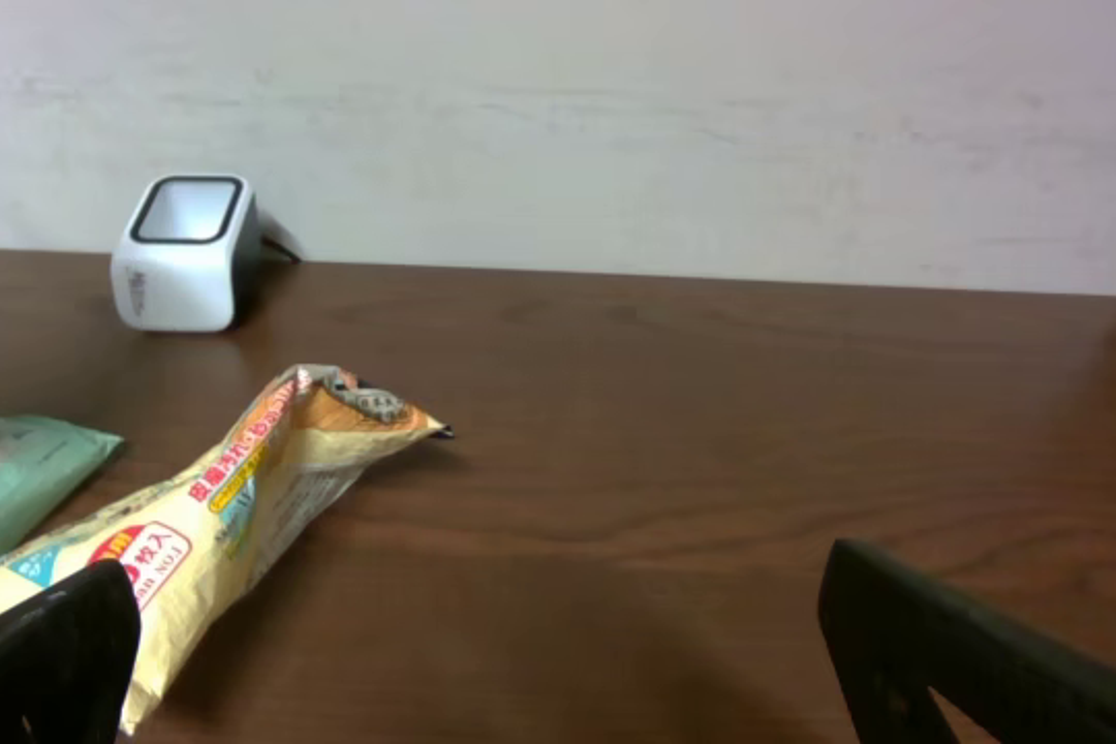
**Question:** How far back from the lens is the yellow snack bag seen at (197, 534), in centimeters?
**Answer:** 23.5 centimeters, roughly.

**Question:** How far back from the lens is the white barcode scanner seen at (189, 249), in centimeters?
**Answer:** 47.5 centimeters, roughly.

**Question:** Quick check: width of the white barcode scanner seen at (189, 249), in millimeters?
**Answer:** It measures about 105 millimeters.

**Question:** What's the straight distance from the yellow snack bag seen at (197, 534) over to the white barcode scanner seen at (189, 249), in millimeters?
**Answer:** Best guess: 298 millimeters.

